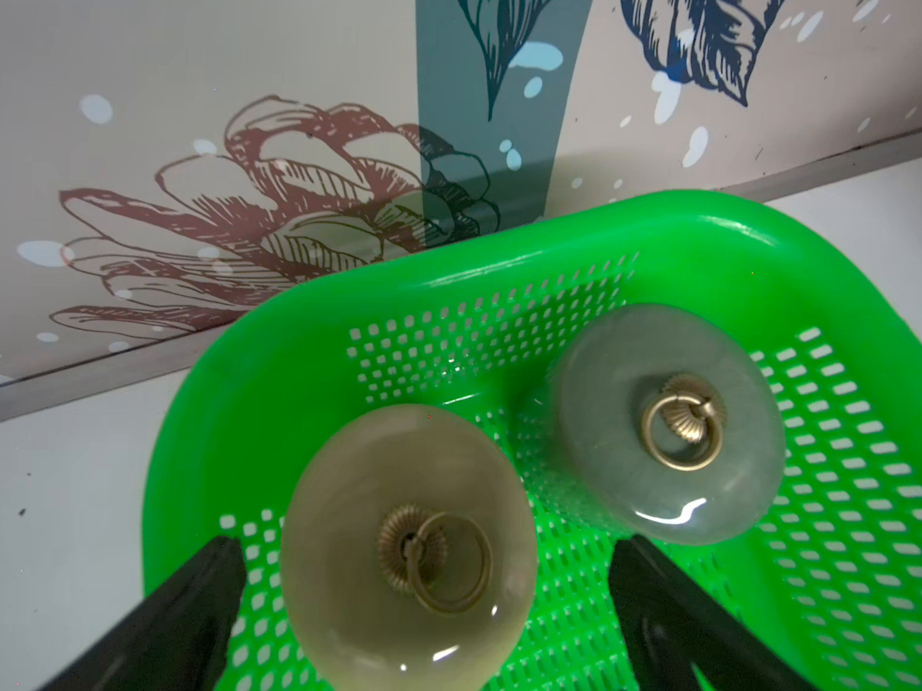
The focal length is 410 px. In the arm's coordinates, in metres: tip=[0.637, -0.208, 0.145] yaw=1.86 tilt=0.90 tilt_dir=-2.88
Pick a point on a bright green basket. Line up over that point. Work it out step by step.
Bright green basket: pixel (867, 579)
Going straight down, the gripper lands at: (426, 546)
Gap right in the image ≈ 0.173 m
Gap up in the image ≈ -0.014 m
Image right, in the arm's axes = (cos(yaw), sin(yaw)) = (cos(1.86), sin(1.86)) = (-0.285, 0.958)
Image up, in the arm's axes = (-sin(yaw), cos(yaw)) = (-0.958, -0.285)
Move = gap right · image right + gap up · image up = 0.173 · (-0.285, 0.958) + (-0.014) · (-0.958, -0.285) = (-0.036, 0.170) m
New position = tip + move = (0.637, -0.208) + (-0.036, 0.170) = (0.601, -0.038) m
Distance to move = √((-0.036)² + 0.170²) = 0.174 m
Lined up before moving (within 0.02 m)? 0.174 ≥ 0.02, so no
